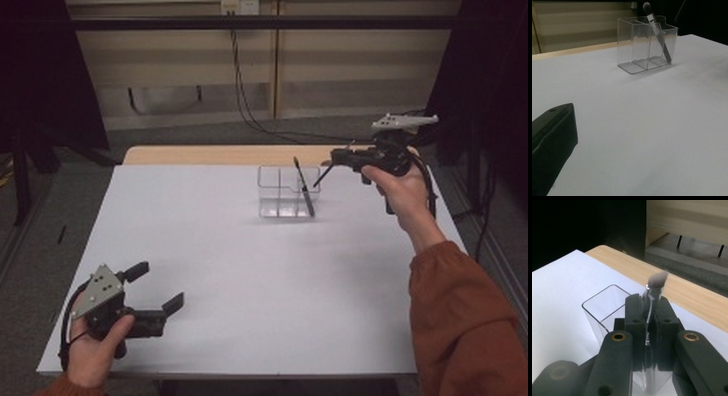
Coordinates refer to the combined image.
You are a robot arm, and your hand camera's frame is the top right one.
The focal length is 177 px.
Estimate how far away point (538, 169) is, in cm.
6.1
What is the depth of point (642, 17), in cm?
38.4
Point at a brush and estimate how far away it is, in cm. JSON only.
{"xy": [657, 34], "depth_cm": 35.6}
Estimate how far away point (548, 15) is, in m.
1.28
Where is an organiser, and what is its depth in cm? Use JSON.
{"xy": [646, 46], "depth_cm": 35.4}
